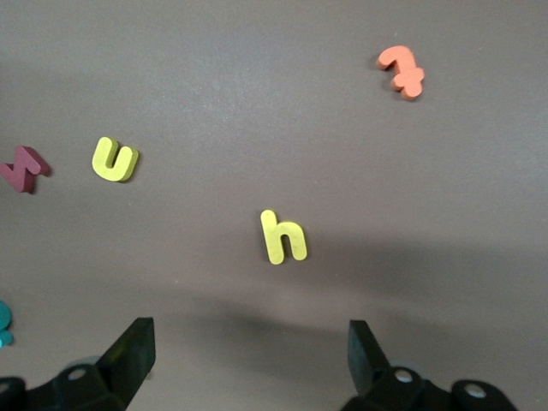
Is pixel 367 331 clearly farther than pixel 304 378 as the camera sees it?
No

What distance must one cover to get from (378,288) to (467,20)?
0.543 ft

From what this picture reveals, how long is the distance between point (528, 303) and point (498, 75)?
13.7cm

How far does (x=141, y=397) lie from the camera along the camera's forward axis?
22.6cm

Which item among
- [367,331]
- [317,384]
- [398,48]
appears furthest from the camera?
[317,384]

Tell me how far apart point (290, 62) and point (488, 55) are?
4.48 inches

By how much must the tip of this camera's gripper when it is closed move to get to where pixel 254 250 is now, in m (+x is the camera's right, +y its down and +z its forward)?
(-0.003, -0.032, 0.046)

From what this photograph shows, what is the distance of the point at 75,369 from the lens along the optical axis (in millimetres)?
108

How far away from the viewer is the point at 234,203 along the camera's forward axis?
208 millimetres

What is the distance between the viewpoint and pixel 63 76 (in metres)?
0.210

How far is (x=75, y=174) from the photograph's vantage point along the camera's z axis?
215mm

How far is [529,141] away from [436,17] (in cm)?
9.0

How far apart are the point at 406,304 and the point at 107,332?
198 mm

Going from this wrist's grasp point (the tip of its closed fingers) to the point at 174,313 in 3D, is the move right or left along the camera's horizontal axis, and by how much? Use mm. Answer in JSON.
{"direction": "left", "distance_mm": 57}

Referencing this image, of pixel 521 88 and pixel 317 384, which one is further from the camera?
pixel 317 384

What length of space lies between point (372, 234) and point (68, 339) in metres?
0.218

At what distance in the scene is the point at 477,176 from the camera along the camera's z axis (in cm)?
19.5

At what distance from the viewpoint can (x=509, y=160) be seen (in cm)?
19.3

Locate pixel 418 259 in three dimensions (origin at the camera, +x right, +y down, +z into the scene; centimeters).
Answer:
(8.7, 3.2, 20.2)

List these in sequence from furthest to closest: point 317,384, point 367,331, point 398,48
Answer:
point 317,384, point 398,48, point 367,331

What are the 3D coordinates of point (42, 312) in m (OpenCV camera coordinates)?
(-0.161, 0.073, 0.226)

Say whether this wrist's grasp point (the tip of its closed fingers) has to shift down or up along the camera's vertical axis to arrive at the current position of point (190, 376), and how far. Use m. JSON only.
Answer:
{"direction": "down", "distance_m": 0.054}

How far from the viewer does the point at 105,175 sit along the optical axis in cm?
20.4

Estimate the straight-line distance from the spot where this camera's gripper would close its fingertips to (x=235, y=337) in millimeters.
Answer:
61

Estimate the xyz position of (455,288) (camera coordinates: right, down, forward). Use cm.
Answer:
(11.0, 5.0, 20.2)

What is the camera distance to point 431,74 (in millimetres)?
192

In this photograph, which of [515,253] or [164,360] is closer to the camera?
[515,253]
